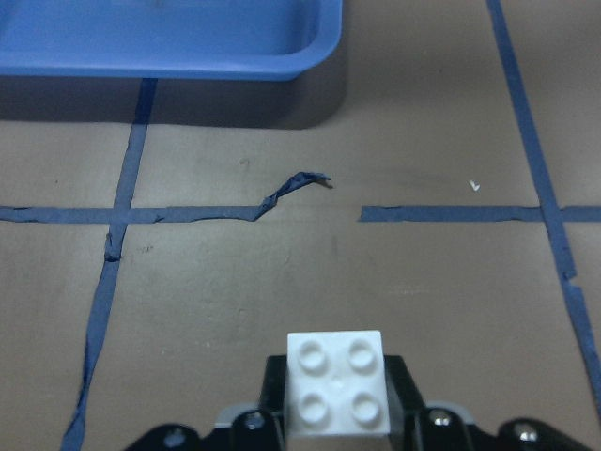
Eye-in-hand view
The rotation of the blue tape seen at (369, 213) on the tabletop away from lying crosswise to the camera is 0 deg.
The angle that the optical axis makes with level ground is 65 deg.
